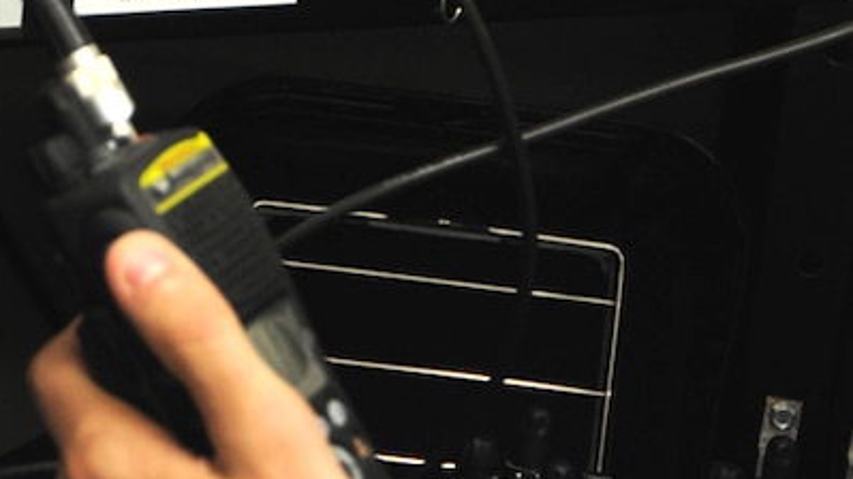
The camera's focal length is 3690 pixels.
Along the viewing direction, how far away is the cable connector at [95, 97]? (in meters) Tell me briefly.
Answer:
Around 1.22 m.
